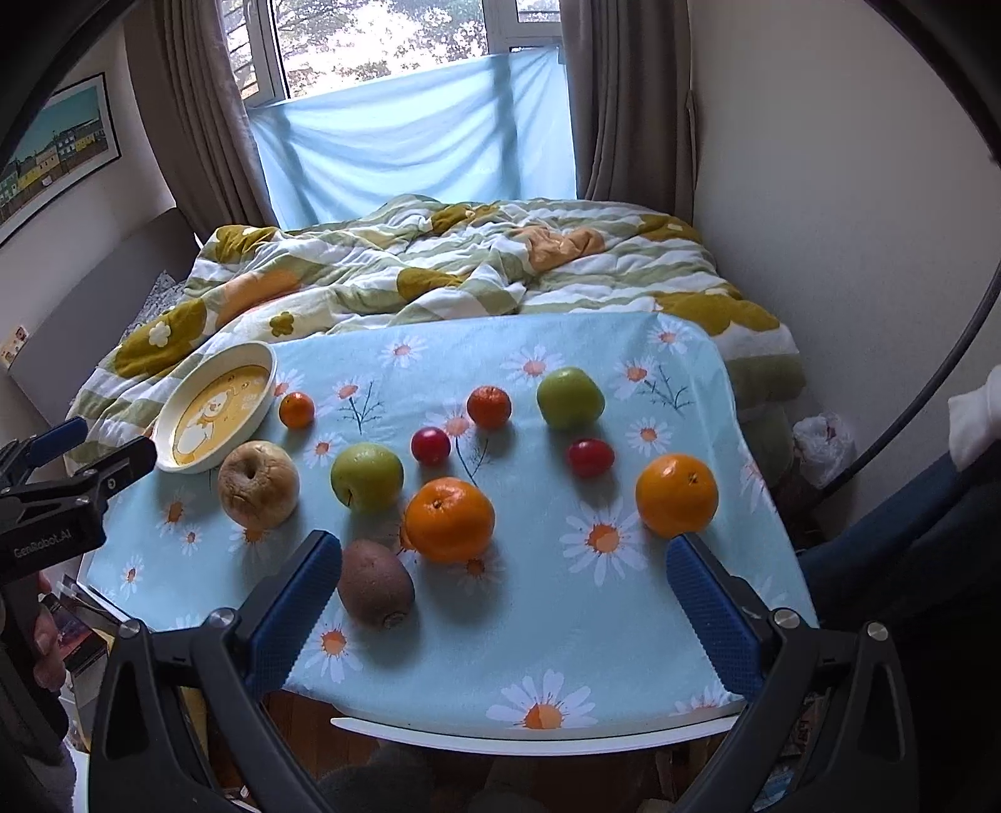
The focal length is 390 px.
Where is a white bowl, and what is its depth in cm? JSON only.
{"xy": [224, 399], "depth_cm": 38.8}
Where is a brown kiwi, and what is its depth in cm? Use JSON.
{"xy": [376, 585], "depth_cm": 21.2}
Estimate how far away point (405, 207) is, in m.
1.146
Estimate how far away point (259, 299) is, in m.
0.849
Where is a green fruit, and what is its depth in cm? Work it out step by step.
Position in the image: (568, 396)
Edge pixels: (539, 407), (598, 388)
Apparent span = sqrt((598 - 539)^2 + (407 - 388)^2) = 62 px
Real span ≈ 4.8 cm
Distance = focal length * real span / apparent span = 390 * 4.8 / 62 = 30.2 cm
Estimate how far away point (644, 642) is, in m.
0.203
